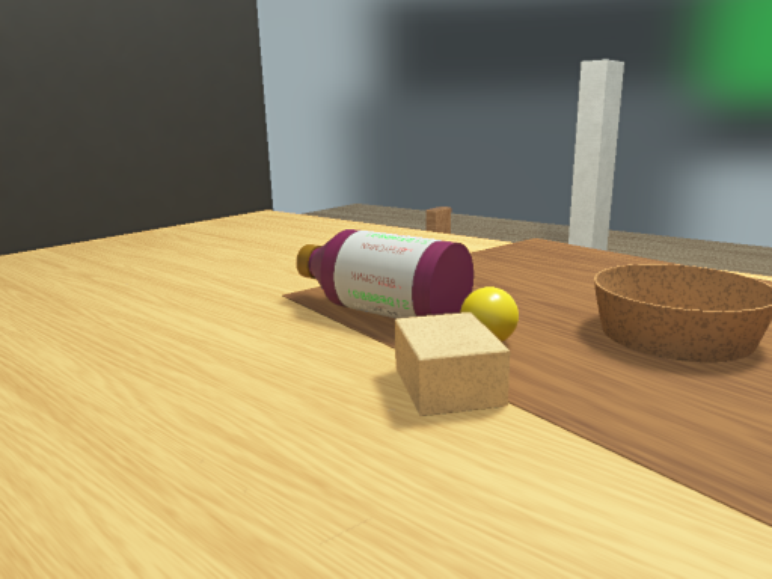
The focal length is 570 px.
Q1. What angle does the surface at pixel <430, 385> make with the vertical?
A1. around 0 deg

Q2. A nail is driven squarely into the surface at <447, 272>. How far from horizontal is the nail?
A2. around 0 deg

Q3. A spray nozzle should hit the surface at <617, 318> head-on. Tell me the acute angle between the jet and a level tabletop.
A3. around 14 deg

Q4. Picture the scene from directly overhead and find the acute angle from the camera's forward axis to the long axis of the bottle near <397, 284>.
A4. around 53 deg

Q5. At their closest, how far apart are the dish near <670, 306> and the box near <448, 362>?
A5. around 10.0 cm

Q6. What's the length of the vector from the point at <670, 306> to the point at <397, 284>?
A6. around 22.1 cm

